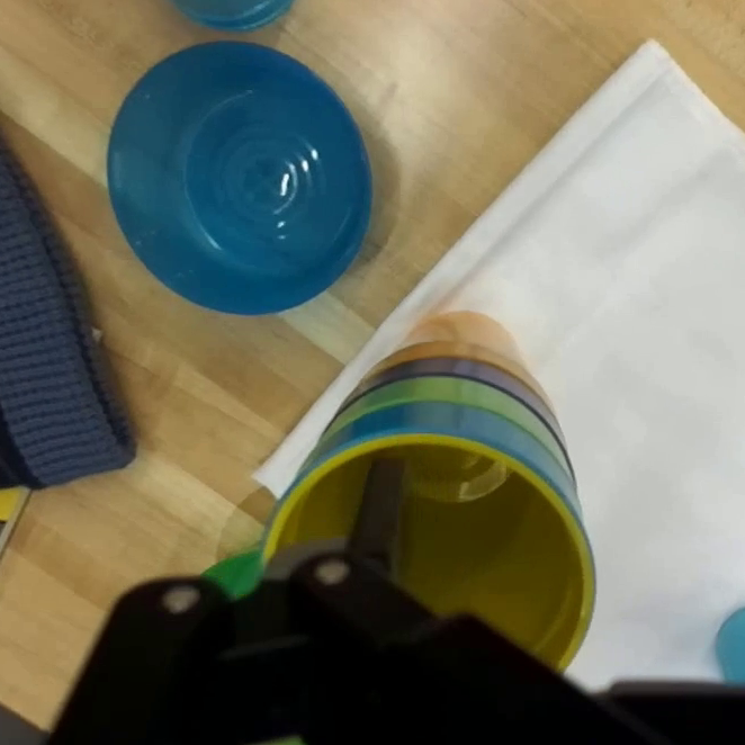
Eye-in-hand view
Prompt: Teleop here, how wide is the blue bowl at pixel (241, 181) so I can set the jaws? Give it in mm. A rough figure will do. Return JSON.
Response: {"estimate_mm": 122}

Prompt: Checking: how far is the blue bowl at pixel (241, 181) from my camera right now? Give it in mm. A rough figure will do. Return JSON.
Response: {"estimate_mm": 418}

